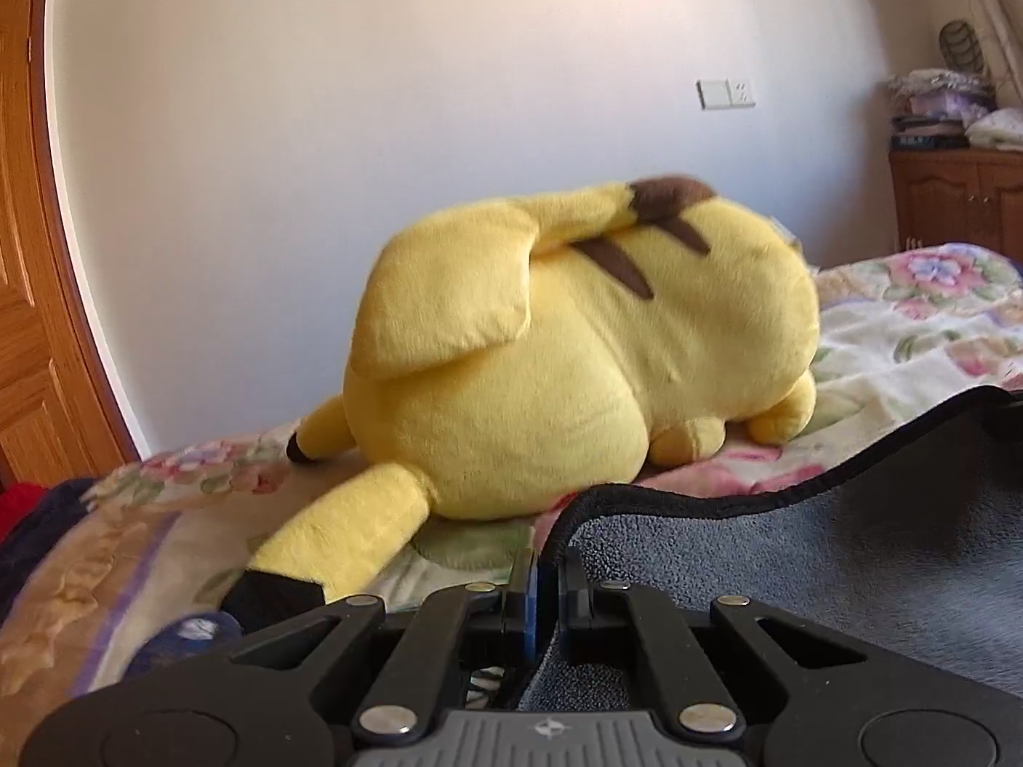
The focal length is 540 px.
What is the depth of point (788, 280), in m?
0.361
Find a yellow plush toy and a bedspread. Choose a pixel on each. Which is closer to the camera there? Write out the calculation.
Yellow plush toy: at (540, 347), depth ≈ 33.5 cm
Bedspread: at (916, 326), depth ≈ 52.5 cm
Comparison: 33.5 < 52.5
Closer: yellow plush toy
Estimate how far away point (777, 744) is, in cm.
5.3
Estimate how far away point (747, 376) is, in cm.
37.2
